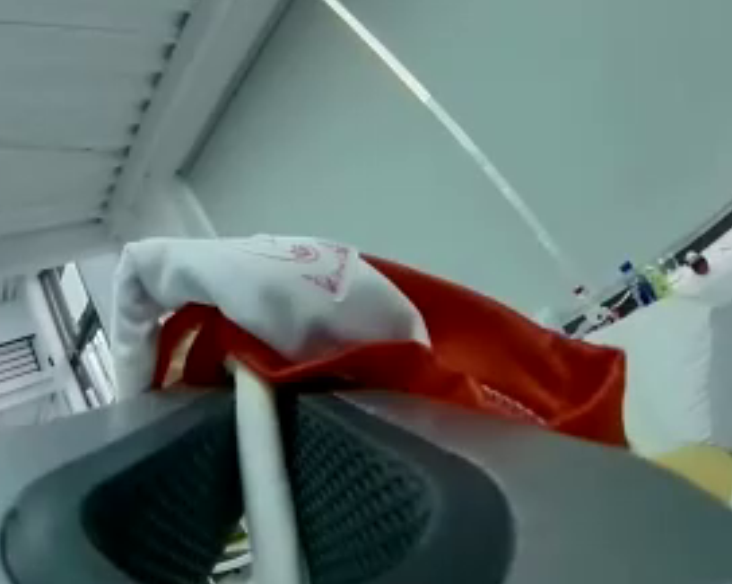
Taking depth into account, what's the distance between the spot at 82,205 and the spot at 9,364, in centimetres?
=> Approximately 497.1 centimetres.
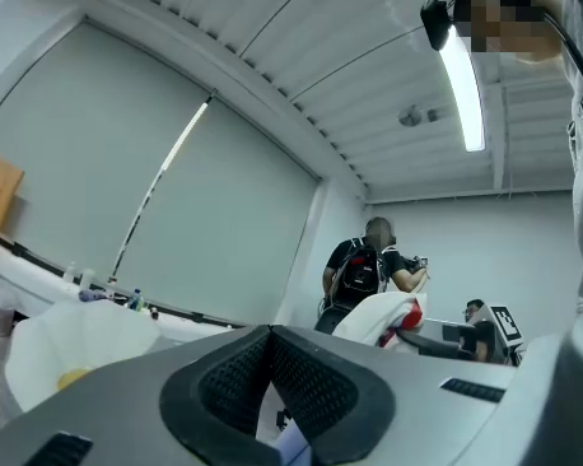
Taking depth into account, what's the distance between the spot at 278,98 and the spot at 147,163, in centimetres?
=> Approximately 162.3 centimetres.
